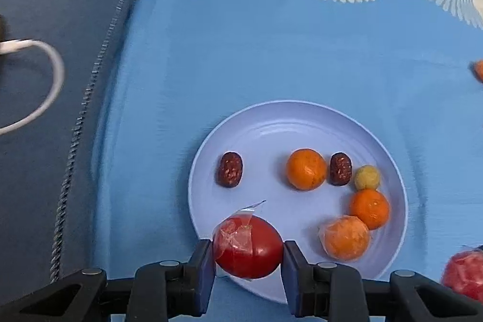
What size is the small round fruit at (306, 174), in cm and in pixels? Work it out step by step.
Actual size ≈ 3.7 cm
Edge pixels: (306, 148), (306, 190)
Apparent size = 190 - 148 = 42 px
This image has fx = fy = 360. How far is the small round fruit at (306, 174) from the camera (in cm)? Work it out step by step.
Depth = focal length · actual size / apparent size = 360 · 3.7 / 42 = 31.7 cm
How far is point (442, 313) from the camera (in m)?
0.077
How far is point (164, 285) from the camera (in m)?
0.090
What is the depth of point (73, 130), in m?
0.286
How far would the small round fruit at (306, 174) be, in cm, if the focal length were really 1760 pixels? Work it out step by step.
Depth = focal length · actual size / apparent size = 1760 · 3.7 / 42 = 155.0 cm
